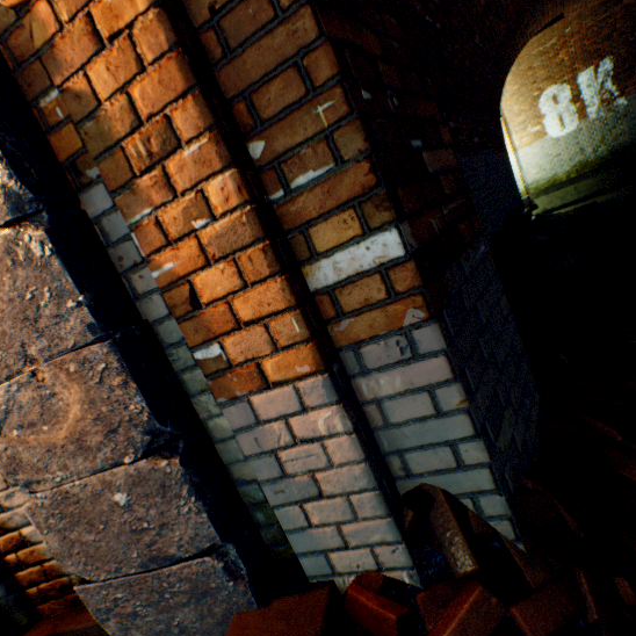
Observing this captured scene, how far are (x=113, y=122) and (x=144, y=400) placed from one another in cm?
75

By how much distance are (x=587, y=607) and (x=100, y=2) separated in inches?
81.8

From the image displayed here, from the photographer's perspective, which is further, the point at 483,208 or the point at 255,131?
the point at 483,208

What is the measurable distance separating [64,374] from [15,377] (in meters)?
0.18

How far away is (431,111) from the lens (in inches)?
57.2

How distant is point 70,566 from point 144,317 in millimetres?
948

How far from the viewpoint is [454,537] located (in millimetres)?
1109

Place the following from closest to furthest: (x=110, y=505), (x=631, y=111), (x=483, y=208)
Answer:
(x=110, y=505) → (x=483, y=208) → (x=631, y=111)

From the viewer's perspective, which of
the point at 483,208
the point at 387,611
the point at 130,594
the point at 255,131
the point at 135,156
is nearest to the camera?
the point at 135,156

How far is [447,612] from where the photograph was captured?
1075 millimetres

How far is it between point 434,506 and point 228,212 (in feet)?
3.41

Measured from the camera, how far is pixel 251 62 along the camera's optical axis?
965mm

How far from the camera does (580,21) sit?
34.8 feet

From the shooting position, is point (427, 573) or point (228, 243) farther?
point (427, 573)

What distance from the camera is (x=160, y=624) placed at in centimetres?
128

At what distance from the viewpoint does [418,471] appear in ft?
3.83

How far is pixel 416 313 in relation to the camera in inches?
40.5

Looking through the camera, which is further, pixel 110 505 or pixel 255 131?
pixel 110 505

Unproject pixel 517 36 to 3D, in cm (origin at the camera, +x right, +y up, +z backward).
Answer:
(438, 620, -846)

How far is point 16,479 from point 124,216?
0.99 meters

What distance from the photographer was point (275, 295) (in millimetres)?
958

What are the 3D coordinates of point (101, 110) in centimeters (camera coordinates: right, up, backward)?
(-55, 53, -94)

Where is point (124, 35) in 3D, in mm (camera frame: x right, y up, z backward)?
(-454, 663, -873)
